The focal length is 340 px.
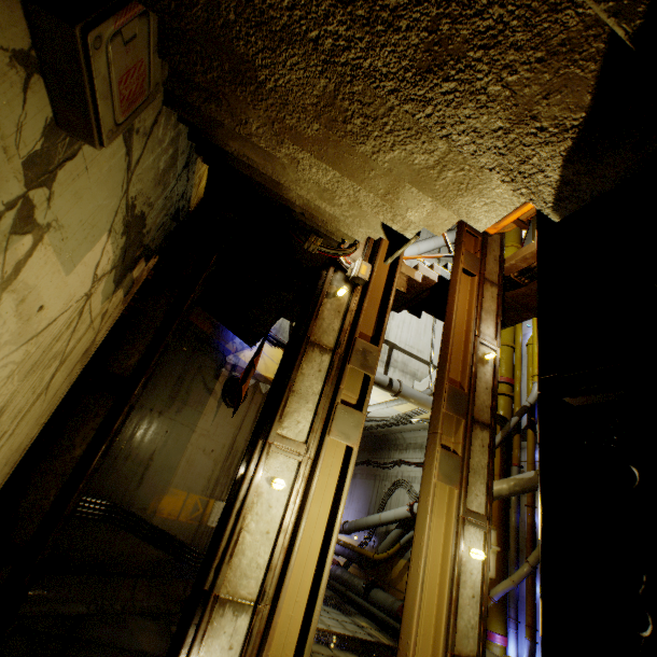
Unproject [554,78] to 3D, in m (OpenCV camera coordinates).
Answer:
(0.62, -0.68, 0.93)

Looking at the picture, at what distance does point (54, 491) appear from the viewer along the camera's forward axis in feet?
10.6

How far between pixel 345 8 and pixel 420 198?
3.70 feet

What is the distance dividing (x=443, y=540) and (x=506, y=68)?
5.46 m

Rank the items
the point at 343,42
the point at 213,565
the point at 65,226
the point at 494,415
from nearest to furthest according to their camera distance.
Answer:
the point at 343,42, the point at 65,226, the point at 213,565, the point at 494,415

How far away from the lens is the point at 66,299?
247 centimetres

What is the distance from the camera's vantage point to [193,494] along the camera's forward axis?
794 centimetres

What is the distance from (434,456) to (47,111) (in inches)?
211

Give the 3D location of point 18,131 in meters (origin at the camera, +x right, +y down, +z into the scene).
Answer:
(-1.26, -0.80, 1.37)

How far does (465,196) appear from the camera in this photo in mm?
1580

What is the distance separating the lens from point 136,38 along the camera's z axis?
4.70ft

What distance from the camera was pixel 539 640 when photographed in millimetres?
9463

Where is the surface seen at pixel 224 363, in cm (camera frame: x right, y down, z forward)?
(-264, 88, 875)

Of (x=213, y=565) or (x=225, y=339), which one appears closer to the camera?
(x=213, y=565)

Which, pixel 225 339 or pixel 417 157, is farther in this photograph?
pixel 225 339

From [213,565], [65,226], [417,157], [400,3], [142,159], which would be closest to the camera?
[400,3]

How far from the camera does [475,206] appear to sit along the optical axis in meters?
1.61

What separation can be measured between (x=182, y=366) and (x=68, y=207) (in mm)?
6265

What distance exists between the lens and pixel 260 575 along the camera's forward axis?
12.2 ft

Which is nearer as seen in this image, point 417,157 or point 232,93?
point 417,157

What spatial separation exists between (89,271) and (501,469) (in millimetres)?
13302

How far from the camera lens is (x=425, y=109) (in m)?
1.09

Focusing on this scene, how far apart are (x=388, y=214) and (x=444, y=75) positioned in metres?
1.41
